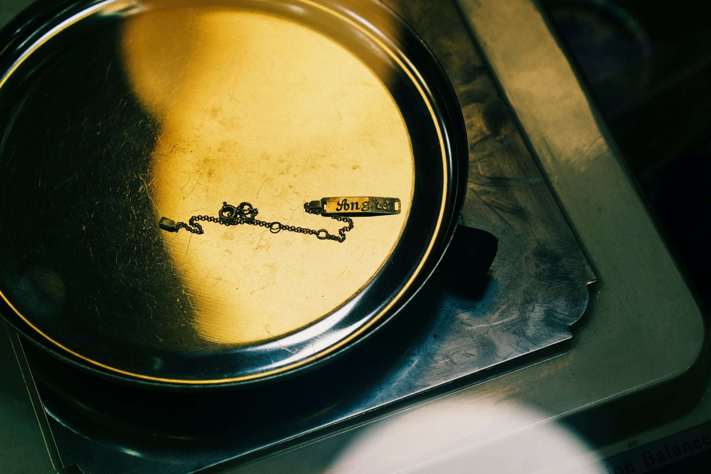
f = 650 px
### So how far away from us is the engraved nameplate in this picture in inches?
9.2 inches

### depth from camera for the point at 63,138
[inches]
9.7 inches

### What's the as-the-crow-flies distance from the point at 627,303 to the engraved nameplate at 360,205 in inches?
4.2 inches

